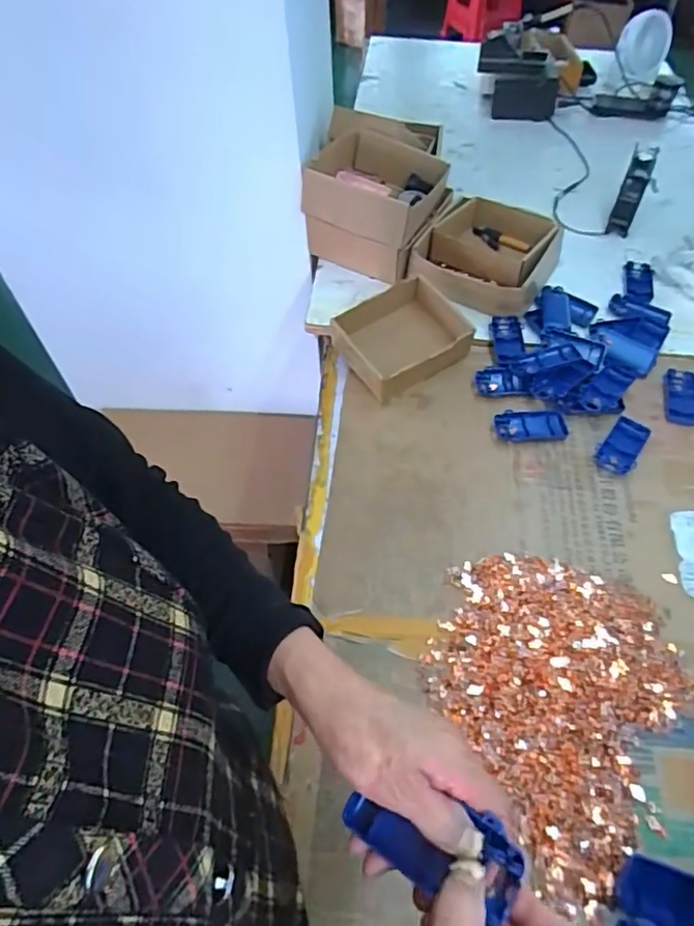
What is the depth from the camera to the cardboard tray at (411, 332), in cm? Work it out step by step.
Edge pixels: (349, 368), (456, 308)
True span across the line of sight ≈ 17.6 cm
Span in the image = √((456 − 349)² + (368 − 308)²) = 123 px
Focal length ≈ 580 px
Distance = focal length × true span / span in the image = 580 × 17.6 / 123 = 83.0 cm
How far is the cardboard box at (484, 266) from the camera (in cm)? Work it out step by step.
Edge pixels: (425, 231), (549, 278)
True span across the line of sight ≈ 21.5 cm
Span in the image = √((549 − 425)² + (278 − 231)²) = 133 px
Distance = focal length × true span / span in the image = 580 × 21.5 / 133 = 93.8 cm
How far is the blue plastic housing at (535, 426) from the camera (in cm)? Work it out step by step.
Edge pixels: (493, 427), (566, 425)
True span across the line of sight ≈ 9.8 cm
Span in the image = √((566 − 493)² + (427 − 425)²) = 73 px
Distance = focal length × true span / span in the image = 580 × 9.8 / 73 = 77.9 cm
